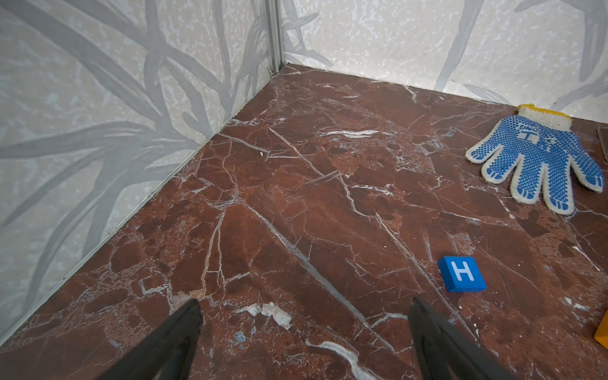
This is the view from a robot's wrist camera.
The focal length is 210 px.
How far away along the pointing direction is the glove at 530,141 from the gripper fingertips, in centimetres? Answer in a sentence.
The fingertips would come level with the glove at 530,141 after a forward move of 26.0 centimetres.
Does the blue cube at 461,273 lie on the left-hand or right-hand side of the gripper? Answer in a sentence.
In this image, the blue cube at 461,273 sits on the gripper's right.
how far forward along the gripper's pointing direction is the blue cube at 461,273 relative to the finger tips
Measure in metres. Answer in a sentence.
The forward offset of the blue cube at 461,273 from the gripper's fingertips along the gripper's pointing direction is 0.090 metres.
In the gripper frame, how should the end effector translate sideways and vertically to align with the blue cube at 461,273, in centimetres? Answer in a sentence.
Aligning the claw with the blue cube at 461,273 in the gripper frame takes 15.8 centimetres to the right and 7.6 centimetres down.
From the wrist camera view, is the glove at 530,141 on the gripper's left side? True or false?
false
